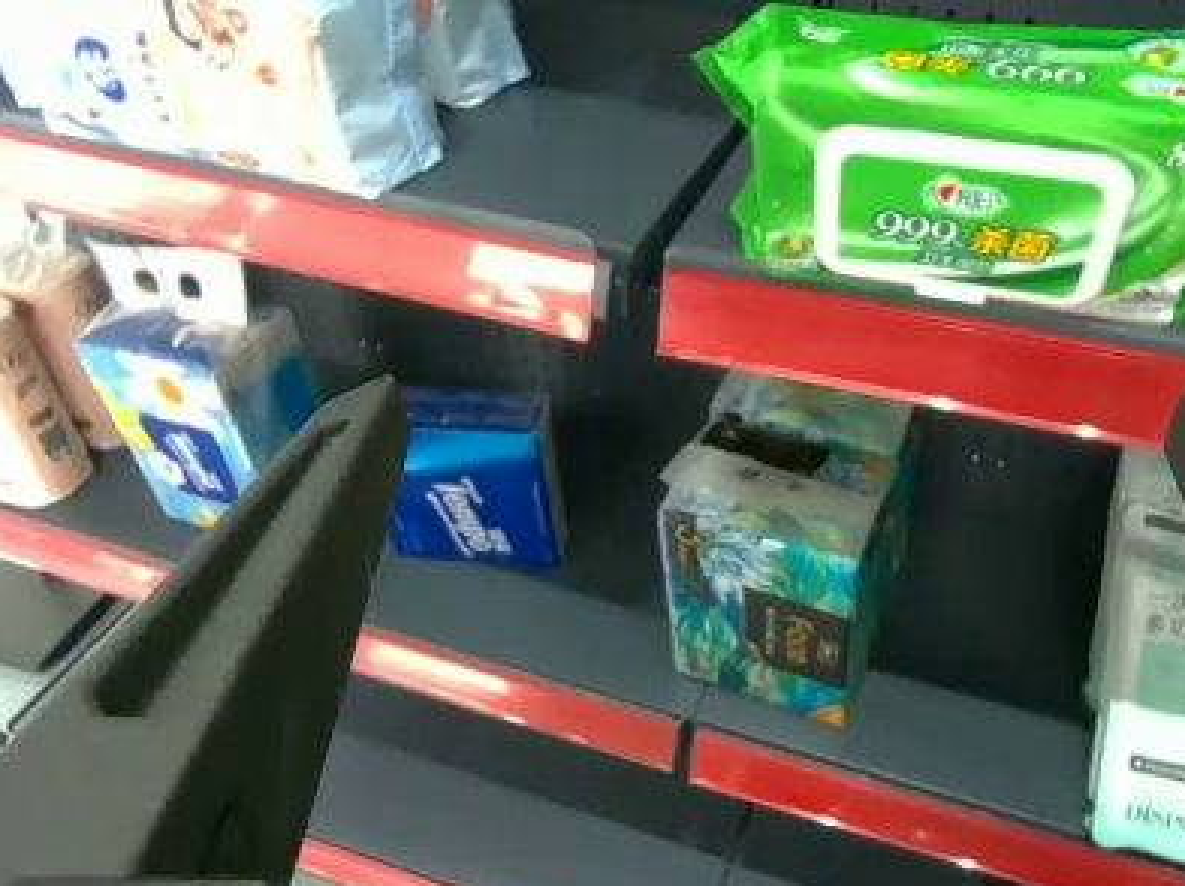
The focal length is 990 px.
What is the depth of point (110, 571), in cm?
87.0
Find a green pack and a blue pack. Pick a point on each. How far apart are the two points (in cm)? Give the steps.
Green pack: pixel (1005, 161), depth ~ 37.4 cm
Blue pack: pixel (474, 510), depth ~ 86.4 cm
Gap across the image ~ 35.8 cm
Depth gap = 86.4 - 37.4 = 49.0 cm
Total distance = sqrt(gap across the image**2 + depth gap**2) = sqrt(35.8**2 + 49.0**2) = 60.7 cm
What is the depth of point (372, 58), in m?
0.485
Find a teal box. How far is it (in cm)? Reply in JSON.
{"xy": [785, 510], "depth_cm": 65.5}
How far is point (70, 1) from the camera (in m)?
0.509
